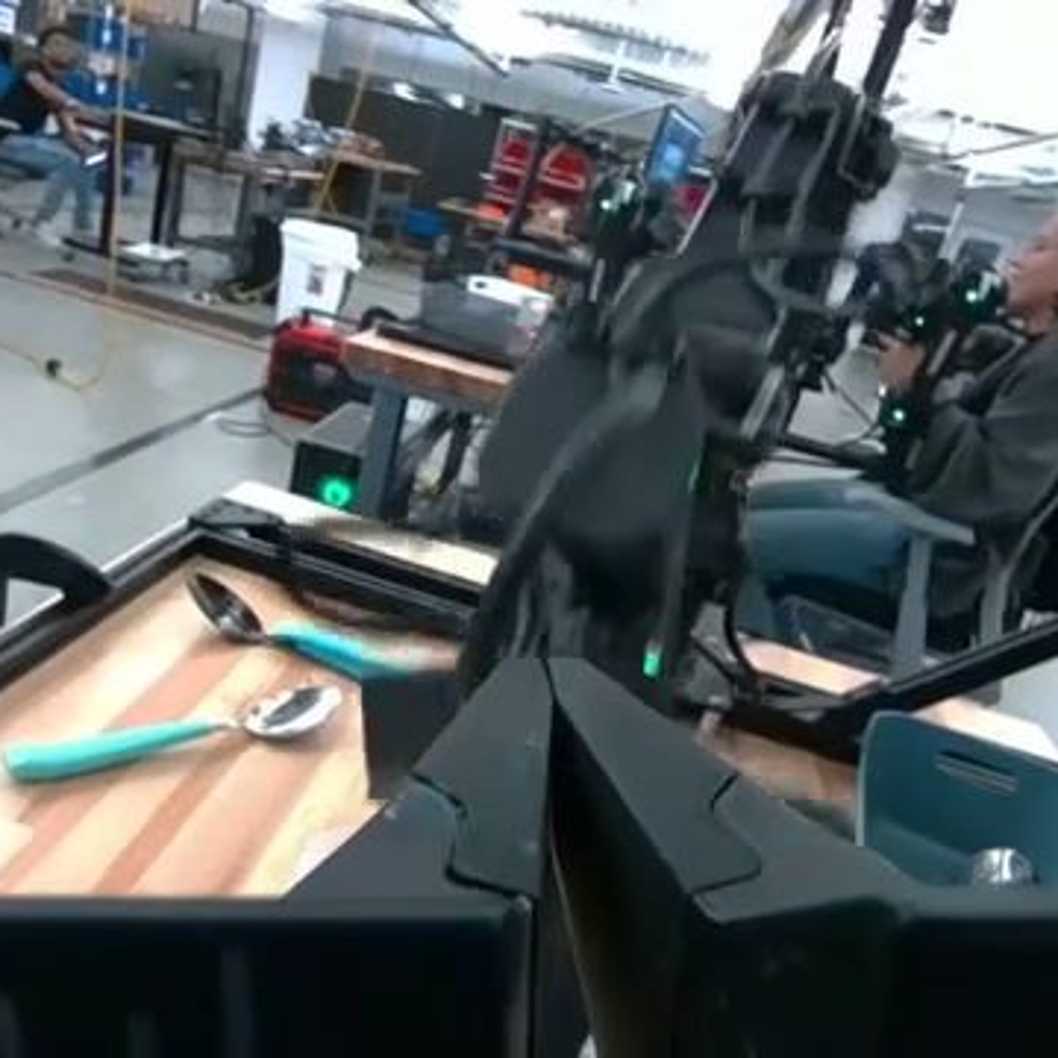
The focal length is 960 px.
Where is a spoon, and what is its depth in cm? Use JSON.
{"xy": [289, 715], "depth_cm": 57.4}
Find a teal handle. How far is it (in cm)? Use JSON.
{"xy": [39, 762], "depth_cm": 47.8}
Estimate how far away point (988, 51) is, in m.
4.406
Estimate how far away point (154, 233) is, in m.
5.327
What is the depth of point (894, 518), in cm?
169.9
